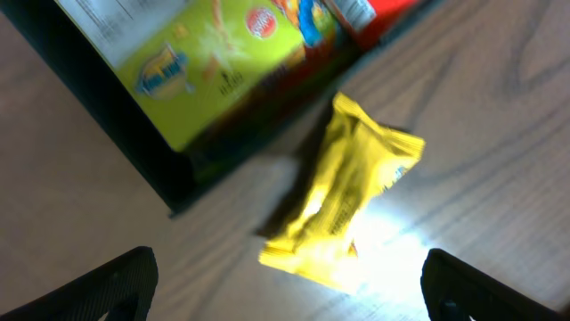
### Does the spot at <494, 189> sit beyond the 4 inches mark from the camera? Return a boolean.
true

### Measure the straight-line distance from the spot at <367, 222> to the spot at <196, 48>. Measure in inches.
Best guess: 6.3 inches.

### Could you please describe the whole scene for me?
A small, shiny yellow packet lies on a brown wooden surface. Beside it, at the top of the view, is a dark container holding several colorful packages, including a green one and a red one. Two black gripper fingertips show at the lower left and lower right edges.

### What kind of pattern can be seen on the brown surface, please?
Wavy wood grain

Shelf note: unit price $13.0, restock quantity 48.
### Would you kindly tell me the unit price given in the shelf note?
$13.0

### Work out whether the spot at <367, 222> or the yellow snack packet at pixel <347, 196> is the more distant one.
My answer is the spot at <367, 222>.

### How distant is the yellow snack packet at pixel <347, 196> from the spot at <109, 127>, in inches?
Approximately 4.9 inches.

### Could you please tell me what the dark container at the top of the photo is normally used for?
It is normally used for holding and organizing items.

